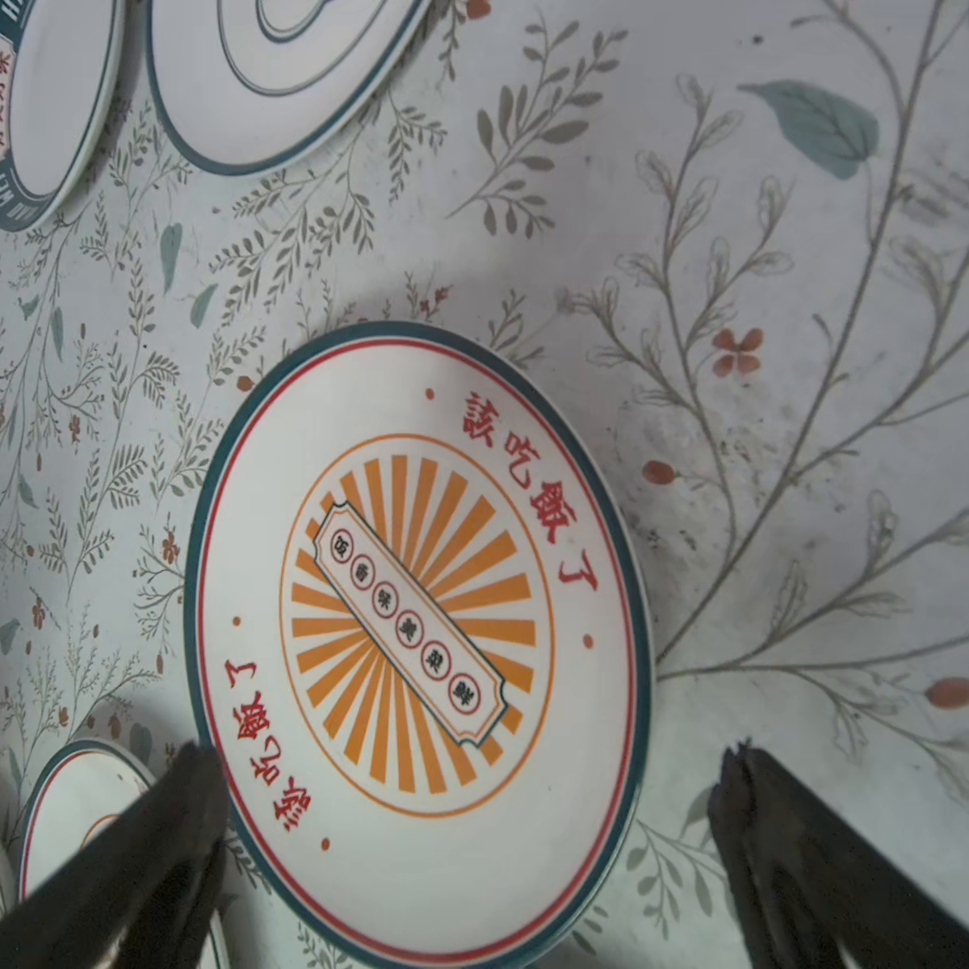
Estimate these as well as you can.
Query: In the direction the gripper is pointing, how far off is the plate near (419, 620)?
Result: 7.4 centimetres
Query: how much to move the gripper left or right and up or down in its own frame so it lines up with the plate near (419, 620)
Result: 1.8 centimetres to the left and 3.1 centimetres down
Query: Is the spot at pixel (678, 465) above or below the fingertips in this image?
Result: above
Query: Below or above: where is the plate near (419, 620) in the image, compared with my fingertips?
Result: above
